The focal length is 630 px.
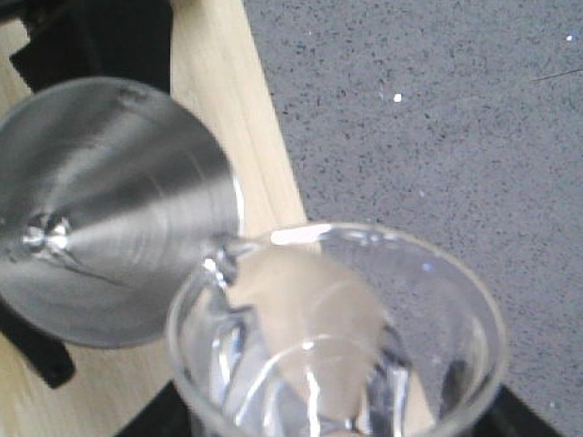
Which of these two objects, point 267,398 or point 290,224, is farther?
point 290,224

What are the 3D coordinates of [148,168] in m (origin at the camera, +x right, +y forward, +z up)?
(-0.026, 0.120, 0.009)

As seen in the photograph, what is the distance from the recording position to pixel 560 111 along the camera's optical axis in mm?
449

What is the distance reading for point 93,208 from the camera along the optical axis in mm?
121

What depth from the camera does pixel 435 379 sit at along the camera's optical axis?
4.80 inches

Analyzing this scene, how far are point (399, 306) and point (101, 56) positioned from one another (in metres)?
0.07

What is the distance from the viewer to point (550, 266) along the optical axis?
42.8 centimetres

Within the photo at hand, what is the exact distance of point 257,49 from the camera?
1.056 ft

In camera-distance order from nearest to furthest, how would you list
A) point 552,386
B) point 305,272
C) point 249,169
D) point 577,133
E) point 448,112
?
point 305,272, point 249,169, point 448,112, point 552,386, point 577,133

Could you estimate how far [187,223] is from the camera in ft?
0.40

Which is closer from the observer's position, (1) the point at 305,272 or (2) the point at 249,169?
(1) the point at 305,272

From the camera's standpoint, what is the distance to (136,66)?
0.13 meters

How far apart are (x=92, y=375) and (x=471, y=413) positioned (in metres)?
0.19

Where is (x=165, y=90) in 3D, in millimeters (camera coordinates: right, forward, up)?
(-27, 138, 27)

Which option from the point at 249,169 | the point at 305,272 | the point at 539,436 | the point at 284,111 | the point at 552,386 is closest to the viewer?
the point at 539,436

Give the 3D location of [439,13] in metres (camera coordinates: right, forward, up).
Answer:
(0.092, 0.394, 0.127)

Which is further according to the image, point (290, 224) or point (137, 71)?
point (290, 224)

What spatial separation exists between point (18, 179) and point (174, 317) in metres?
0.04

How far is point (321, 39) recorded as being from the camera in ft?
1.13

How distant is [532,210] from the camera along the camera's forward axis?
0.42 metres

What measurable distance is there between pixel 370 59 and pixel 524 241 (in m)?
0.16

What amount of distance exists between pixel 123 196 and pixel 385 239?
51 millimetres

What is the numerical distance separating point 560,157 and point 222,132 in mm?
274
